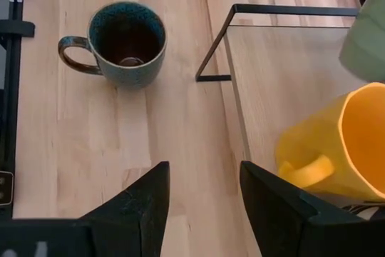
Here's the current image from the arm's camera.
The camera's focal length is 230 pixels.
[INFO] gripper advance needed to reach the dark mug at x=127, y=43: 11.4 in
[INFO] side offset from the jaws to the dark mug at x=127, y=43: left 4.0 in
